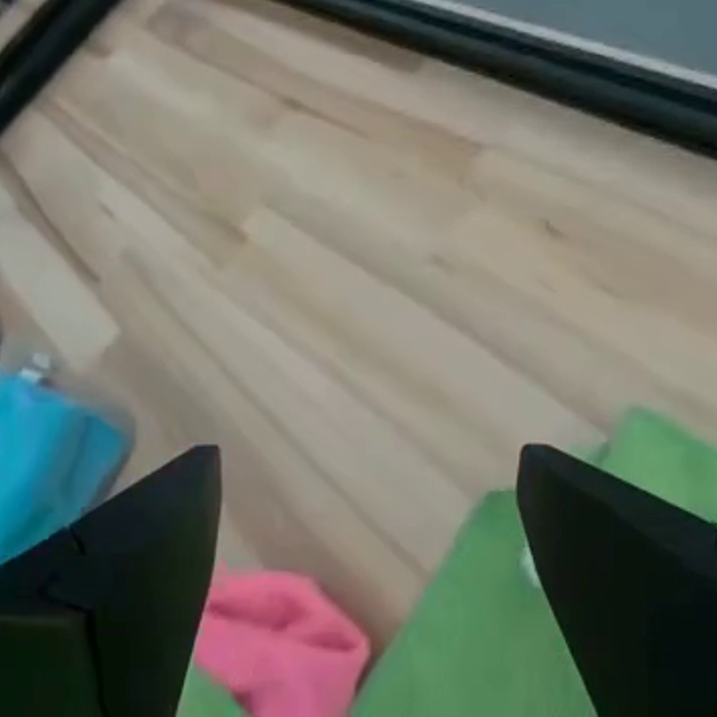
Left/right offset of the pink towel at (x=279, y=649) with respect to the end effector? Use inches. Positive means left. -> 1.0
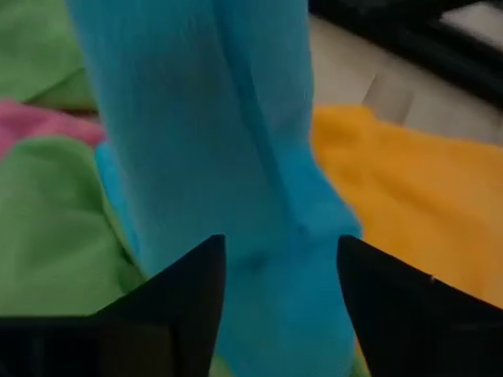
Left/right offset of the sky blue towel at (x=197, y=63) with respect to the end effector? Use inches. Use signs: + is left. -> 1.1
